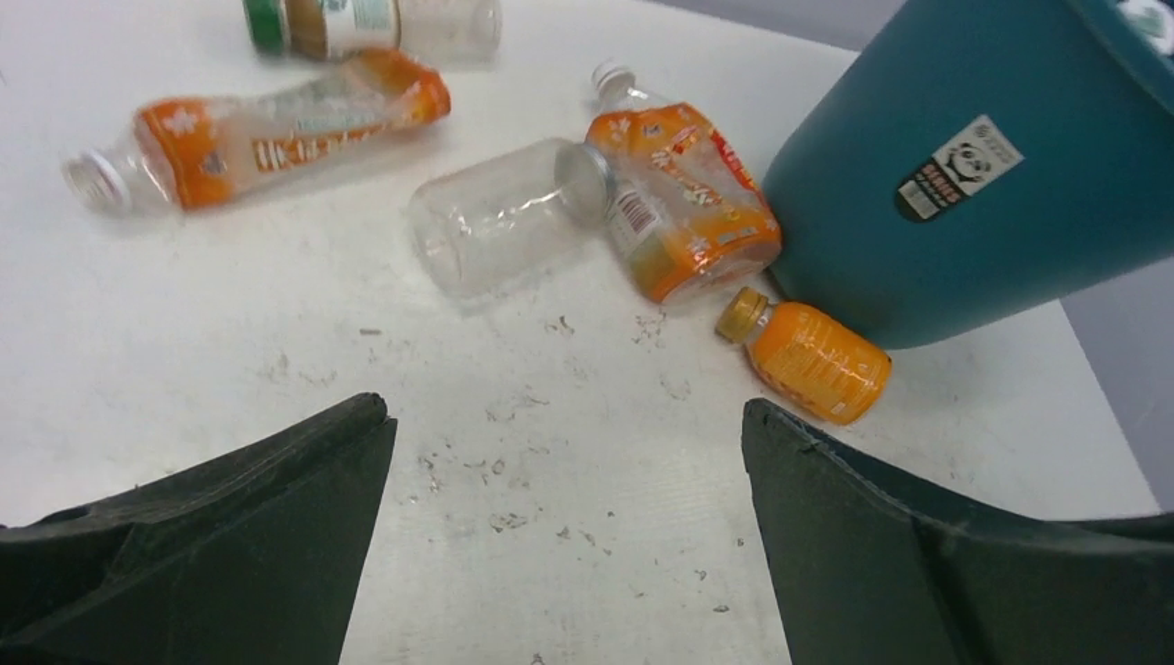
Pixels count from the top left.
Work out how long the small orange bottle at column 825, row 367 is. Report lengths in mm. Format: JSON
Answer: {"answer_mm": 119}
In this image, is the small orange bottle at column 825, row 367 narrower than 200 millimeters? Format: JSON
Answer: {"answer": true}
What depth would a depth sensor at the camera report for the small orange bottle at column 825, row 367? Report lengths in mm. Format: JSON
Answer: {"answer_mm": 412}
